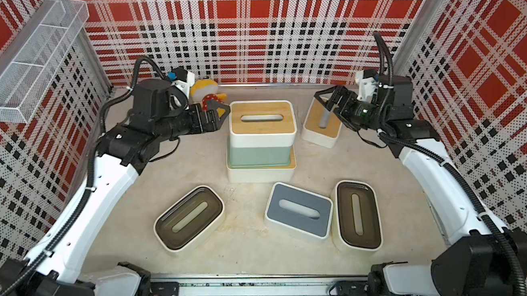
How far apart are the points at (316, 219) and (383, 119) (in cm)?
37.1
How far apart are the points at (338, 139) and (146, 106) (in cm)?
71.4
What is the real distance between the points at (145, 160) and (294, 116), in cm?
44.8
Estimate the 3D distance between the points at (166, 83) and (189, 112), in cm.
9.5
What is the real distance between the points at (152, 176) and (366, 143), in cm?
66.1
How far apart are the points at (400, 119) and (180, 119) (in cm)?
45.0
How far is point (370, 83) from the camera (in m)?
0.715
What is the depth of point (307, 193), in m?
0.876
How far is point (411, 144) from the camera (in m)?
0.529
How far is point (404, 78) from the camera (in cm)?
61.1
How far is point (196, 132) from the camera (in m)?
0.624
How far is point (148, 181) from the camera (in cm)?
97.3
